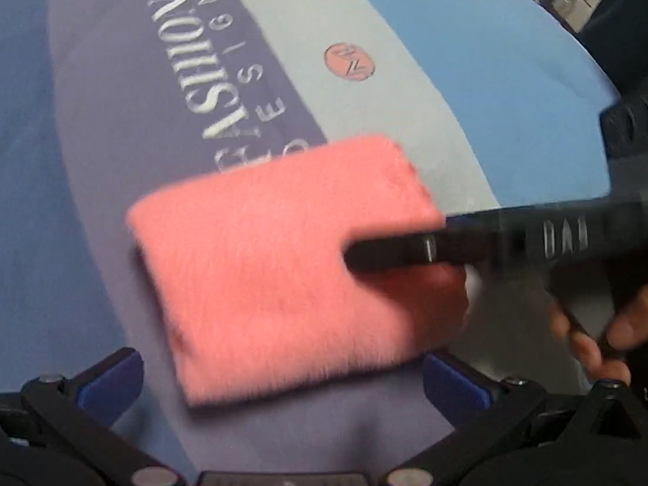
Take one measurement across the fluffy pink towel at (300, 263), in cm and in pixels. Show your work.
True size ~ 10.4 cm
Edge pixels: (274, 161), (329, 377)
Apparent size = sqrt((329 - 274)**2 + (377 - 161)**2) = 223 px
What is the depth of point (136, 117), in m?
0.233
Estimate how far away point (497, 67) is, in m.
0.340
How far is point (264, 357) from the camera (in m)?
0.179
